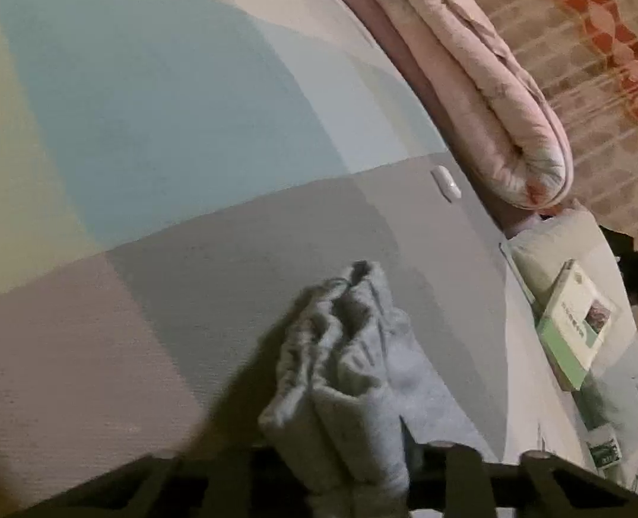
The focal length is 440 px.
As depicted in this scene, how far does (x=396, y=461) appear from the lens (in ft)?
0.31

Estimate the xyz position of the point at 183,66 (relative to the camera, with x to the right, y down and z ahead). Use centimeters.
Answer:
(-7.2, -10.3, 21.1)

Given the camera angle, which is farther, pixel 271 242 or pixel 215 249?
pixel 271 242

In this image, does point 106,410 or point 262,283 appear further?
point 262,283

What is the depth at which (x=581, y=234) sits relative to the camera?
923 mm

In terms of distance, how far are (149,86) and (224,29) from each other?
131mm

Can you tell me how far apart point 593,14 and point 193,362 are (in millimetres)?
2787

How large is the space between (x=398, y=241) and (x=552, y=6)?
253.4cm

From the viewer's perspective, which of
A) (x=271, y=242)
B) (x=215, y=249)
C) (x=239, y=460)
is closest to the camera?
(x=239, y=460)

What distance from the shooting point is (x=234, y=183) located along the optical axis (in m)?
0.20

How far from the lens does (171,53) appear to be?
8.21 inches

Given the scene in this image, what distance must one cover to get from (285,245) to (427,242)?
0.22 metres

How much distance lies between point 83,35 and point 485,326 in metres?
0.41

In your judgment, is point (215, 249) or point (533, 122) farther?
point (533, 122)

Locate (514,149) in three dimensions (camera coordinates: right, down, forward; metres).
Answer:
(0.441, -0.262, 0.920)

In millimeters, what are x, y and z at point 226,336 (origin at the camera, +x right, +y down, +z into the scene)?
(-32, 26, 146)

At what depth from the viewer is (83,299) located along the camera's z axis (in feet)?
0.36

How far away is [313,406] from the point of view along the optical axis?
0.327ft

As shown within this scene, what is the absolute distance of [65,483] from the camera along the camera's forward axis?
8.0 centimetres

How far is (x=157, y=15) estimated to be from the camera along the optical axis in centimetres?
21.7

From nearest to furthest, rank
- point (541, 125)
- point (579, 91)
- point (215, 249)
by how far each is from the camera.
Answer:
point (215, 249) < point (541, 125) < point (579, 91)

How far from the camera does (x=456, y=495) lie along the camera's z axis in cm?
7.3

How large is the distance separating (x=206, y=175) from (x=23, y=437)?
0.13 metres
